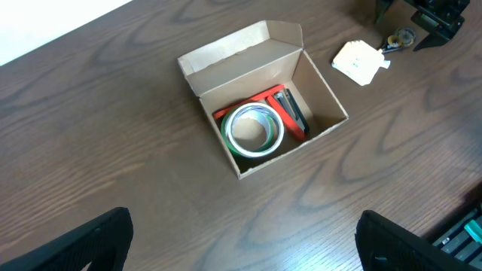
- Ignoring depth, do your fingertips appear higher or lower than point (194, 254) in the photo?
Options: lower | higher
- higher
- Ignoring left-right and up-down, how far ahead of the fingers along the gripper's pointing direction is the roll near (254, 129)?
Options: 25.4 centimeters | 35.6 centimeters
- 35.6 centimeters
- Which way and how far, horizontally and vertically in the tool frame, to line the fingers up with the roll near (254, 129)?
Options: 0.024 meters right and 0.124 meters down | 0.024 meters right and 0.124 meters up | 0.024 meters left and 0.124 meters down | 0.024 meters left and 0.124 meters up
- 0.024 meters right and 0.124 meters down
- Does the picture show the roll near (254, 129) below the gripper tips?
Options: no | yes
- no
